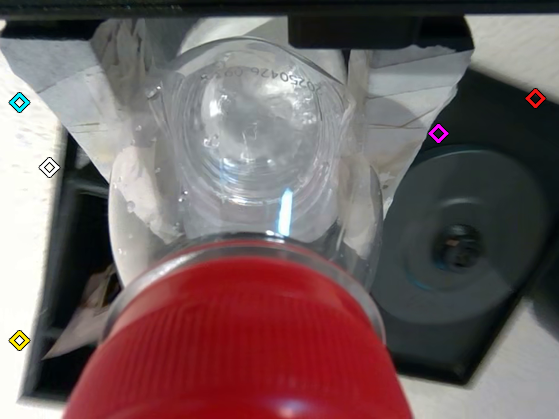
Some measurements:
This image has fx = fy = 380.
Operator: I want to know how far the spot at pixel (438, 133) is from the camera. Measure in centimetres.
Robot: The spot at pixel (438, 133) has a depth from the camera of 26.1 cm.
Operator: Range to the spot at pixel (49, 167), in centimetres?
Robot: Seen from the camera, the spot at pixel (49, 167) lies at a depth of 25.6 cm.
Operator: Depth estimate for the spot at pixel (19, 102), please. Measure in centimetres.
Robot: Measured from the camera, the spot at pixel (19, 102) is 23.8 cm away.
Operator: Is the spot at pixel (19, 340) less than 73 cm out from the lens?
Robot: yep
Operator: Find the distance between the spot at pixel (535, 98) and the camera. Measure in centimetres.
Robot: The spot at pixel (535, 98) appears at a camera distance of 25.3 cm.
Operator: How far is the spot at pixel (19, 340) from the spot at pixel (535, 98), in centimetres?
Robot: The segment joining the spot at pixel (19, 340) and the spot at pixel (535, 98) has a length of 43.5 cm.
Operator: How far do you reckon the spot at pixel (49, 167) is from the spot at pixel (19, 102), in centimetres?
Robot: The distance separating the spot at pixel (49, 167) and the spot at pixel (19, 102) is roughly 4.4 cm.
